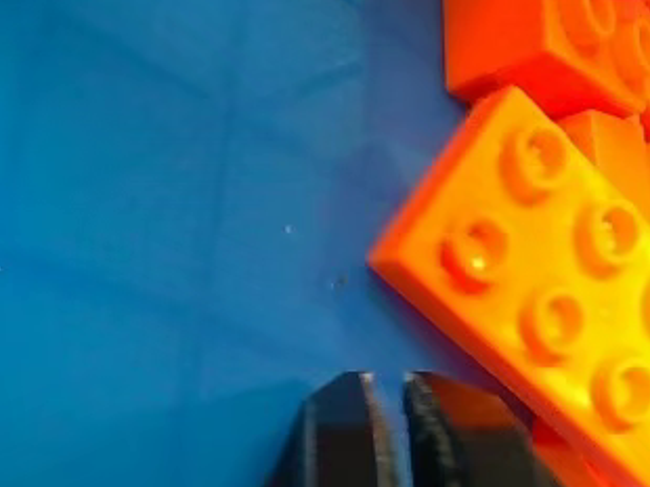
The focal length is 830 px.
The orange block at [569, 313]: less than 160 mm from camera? yes
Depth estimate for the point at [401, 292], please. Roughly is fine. approx. 119 mm
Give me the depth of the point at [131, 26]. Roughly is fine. approx. 103 mm
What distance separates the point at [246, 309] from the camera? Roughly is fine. approx. 104 mm
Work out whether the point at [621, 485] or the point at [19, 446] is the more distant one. the point at [621, 485]
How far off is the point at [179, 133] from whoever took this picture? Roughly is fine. approx. 104 mm
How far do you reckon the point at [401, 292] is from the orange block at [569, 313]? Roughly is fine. approx. 23 mm
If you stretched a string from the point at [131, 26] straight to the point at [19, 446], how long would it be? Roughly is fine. approx. 52 mm
